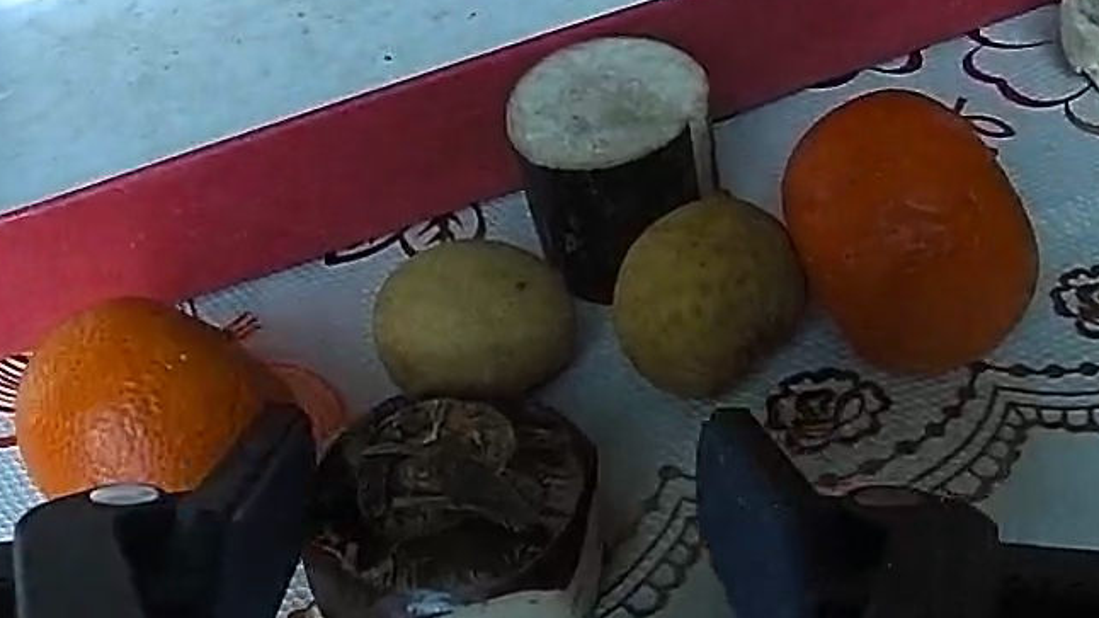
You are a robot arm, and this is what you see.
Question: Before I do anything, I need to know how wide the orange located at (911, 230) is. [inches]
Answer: About 1.3 in

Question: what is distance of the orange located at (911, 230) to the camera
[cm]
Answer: About 16.9 cm

